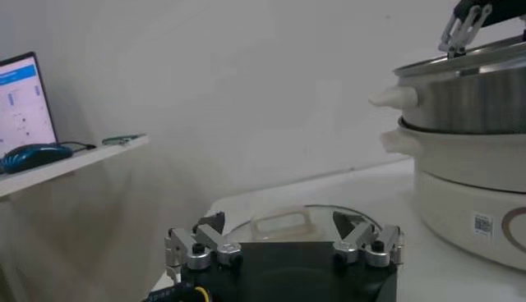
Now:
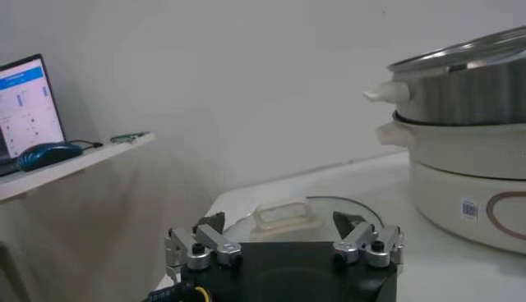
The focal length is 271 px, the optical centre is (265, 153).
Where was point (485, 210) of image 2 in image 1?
[500, 226]
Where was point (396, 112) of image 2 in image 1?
[402, 118]
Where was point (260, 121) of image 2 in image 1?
[259, 125]
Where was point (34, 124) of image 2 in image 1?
[25, 123]
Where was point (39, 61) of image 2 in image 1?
[32, 59]
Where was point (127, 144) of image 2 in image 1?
[120, 146]
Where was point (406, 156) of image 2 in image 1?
[411, 165]
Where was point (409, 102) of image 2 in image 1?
[417, 108]
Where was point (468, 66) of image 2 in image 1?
[481, 70]
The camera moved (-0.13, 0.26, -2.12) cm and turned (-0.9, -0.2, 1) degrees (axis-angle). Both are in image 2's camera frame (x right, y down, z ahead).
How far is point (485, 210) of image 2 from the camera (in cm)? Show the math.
Match in image 1: (500, 226)
Lens distortion: small
Without the rotation = (500, 226) rotated by (0.9, 0.2, -1) degrees = (502, 218)
Disparity in x = 502 - 485 = 17 px
Pixels from centre = 502 - 265 = 237 px
Depth = (focal length * move right - pixels from centre * move ahead) / disparity = (271 * (-0.13) - 237 * (-2.12)) / 17 = (-35.23 - (-502.44)) / 17 = 467.21 / 17 = 27.5 cm
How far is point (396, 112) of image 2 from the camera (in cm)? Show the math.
Match in image 1: (402, 118)
Lens distortion: small
Without the rotation = (402, 118) rotated by (0.9, 0.2, -1) degrees = (403, 111)
Disparity in x = 403 - 396 = 7 px, too small to triangulate
Estimated depth ~ 39.5 cm
